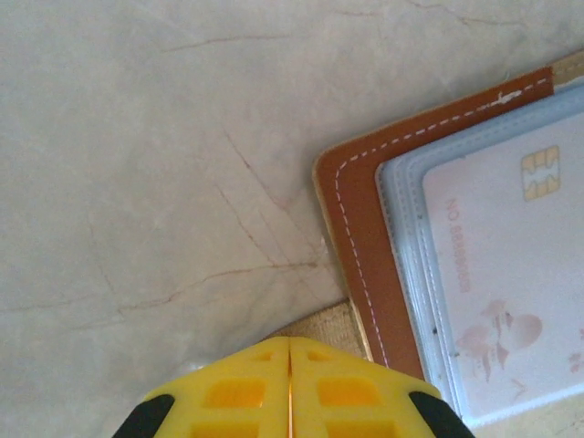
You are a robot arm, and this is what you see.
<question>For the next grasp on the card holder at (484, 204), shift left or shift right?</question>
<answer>right</answer>
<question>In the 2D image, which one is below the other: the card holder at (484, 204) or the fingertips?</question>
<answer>the fingertips</answer>
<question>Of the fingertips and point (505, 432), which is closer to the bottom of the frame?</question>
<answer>point (505, 432)</answer>
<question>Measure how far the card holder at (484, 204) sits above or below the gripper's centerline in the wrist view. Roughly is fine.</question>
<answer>up: 4 centimetres</answer>
